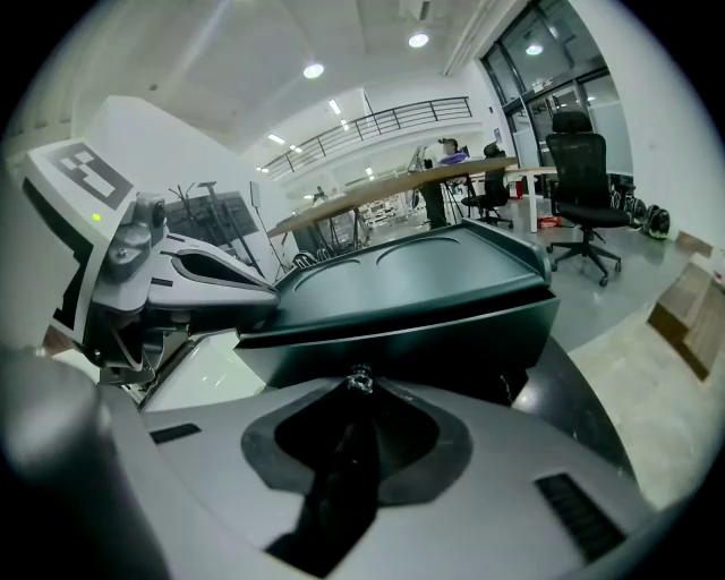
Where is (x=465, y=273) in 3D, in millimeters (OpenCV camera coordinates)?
(67, -13, 101)

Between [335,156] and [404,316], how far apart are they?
5.848 metres

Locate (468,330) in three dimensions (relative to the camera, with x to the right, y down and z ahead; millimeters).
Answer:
(59, 20, 85)

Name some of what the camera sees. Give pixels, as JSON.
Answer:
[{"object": "small metal knob", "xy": [360, 380]}]

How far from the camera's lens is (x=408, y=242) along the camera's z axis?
19.4cm

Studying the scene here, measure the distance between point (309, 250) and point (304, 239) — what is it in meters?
0.226

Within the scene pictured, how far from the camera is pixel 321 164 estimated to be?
14.309 ft

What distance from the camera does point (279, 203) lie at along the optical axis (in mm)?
3342

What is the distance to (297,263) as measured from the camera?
2426mm

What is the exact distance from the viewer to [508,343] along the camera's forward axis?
0.081 metres

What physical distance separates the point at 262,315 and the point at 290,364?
5.2 centimetres

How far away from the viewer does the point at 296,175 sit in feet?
14.709

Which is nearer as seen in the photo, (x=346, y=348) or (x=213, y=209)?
(x=346, y=348)

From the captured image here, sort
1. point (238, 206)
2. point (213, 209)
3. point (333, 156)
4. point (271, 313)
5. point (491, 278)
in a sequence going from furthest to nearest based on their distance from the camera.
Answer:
1. point (333, 156)
2. point (238, 206)
3. point (213, 209)
4. point (271, 313)
5. point (491, 278)

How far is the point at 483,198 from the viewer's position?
1.730m

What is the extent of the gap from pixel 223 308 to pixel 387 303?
0.111m

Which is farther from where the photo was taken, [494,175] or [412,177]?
[494,175]

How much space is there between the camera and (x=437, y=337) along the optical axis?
0.294 feet
